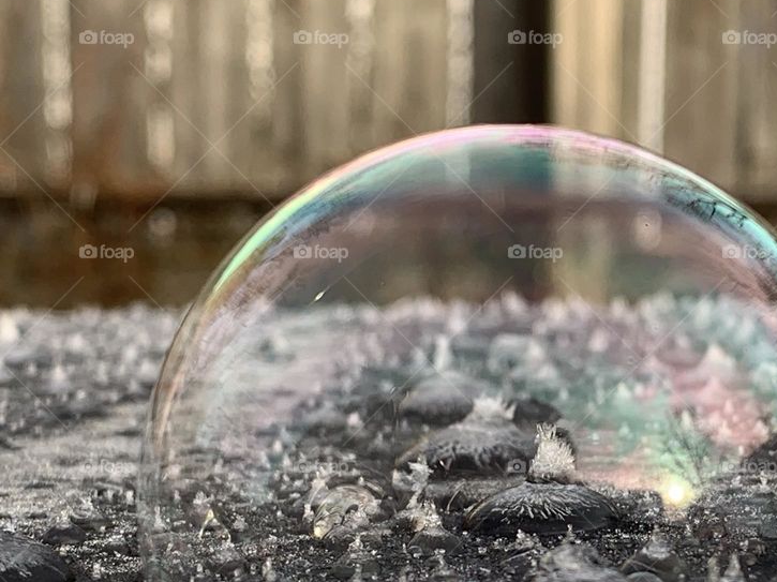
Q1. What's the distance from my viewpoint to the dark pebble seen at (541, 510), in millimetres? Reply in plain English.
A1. Seen from the camera, the dark pebble seen at (541, 510) lies at a depth of 168 millimetres.

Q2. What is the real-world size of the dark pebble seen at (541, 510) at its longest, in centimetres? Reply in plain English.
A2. From one end to the other, the dark pebble seen at (541, 510) is roughly 1.4 centimetres.

